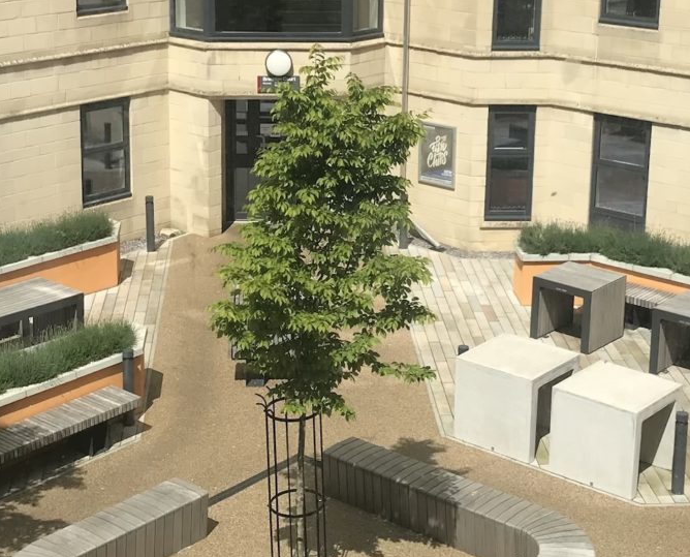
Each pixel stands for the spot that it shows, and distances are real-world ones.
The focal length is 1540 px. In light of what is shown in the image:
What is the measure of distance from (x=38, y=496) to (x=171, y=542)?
2316mm

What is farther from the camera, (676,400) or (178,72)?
(178,72)

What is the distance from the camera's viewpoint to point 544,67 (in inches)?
1000

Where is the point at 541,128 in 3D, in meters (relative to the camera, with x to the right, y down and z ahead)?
(3.29, -2.51, 25.73)

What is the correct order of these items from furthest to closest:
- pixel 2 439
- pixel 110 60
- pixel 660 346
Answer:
1. pixel 110 60
2. pixel 660 346
3. pixel 2 439

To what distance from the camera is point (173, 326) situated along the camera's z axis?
75.7 feet

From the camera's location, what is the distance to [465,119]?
25.7 meters

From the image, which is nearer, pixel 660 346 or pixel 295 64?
pixel 660 346

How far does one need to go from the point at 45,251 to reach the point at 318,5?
6.29 meters

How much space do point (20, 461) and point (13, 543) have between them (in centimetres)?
184

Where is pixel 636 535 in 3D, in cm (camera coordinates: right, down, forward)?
(319, 281, 1668)

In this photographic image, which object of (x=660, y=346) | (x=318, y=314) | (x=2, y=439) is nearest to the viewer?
(x=318, y=314)

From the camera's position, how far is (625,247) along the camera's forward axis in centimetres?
2337

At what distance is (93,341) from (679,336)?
828 centimetres

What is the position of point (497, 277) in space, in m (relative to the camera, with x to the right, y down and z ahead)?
(2.51, -0.02, 25.30)

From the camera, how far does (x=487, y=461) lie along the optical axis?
1866cm

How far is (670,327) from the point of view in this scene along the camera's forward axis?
21649 mm

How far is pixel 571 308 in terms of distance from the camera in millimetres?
23132

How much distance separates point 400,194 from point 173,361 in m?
7.93

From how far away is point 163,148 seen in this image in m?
26.6

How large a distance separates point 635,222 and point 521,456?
303 inches

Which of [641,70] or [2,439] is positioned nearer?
[2,439]

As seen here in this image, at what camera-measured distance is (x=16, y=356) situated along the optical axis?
18603mm
